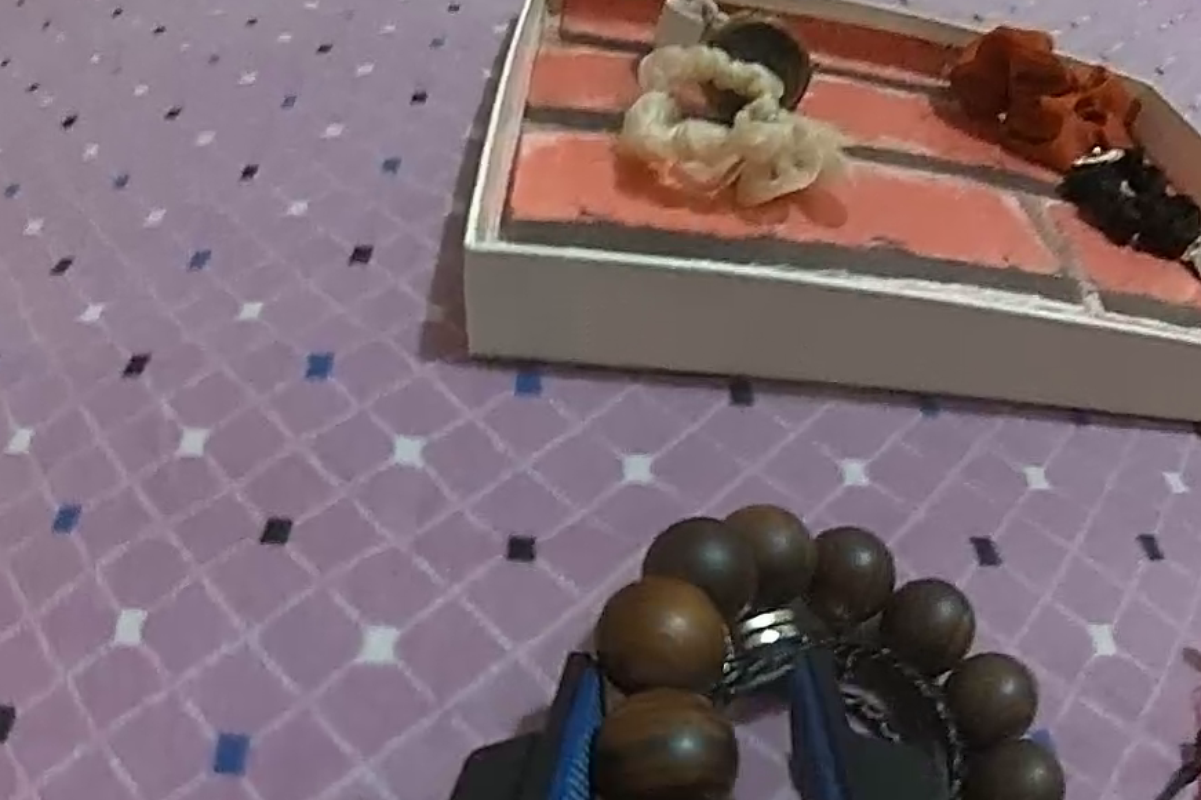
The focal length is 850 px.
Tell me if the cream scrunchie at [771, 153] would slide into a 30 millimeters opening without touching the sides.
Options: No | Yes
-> No
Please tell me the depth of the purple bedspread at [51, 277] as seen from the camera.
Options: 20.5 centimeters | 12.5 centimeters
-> 20.5 centimeters
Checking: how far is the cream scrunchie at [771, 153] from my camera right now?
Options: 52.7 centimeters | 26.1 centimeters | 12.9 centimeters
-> 26.1 centimeters
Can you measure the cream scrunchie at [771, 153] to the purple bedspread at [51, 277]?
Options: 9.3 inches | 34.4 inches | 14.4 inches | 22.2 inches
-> 9.3 inches
